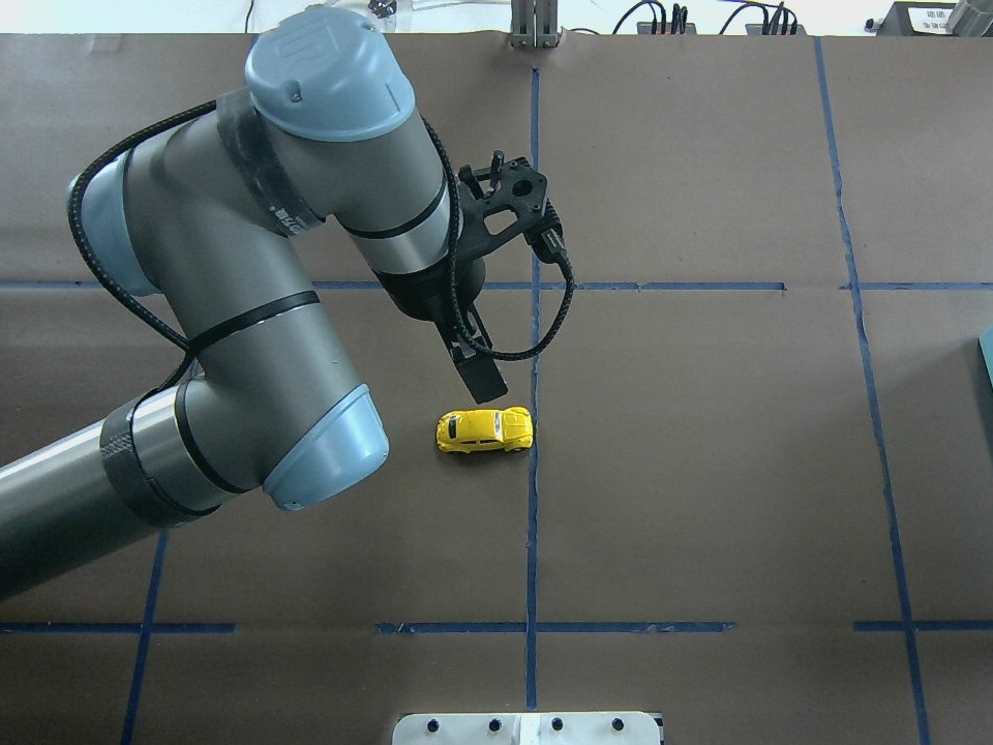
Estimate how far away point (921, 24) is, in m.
1.09
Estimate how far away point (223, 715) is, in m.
0.72
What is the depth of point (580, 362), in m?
0.86
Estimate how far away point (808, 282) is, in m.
0.90
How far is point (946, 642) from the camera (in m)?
0.76
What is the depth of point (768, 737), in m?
0.72
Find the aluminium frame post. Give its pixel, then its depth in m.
(533, 24), 0.992 m
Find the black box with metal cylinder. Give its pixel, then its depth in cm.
(929, 18), 110.2 cm
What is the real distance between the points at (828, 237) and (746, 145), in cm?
16.9
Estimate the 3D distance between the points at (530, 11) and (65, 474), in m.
0.82
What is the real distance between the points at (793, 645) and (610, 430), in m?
0.29
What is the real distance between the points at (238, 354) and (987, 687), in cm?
78.1
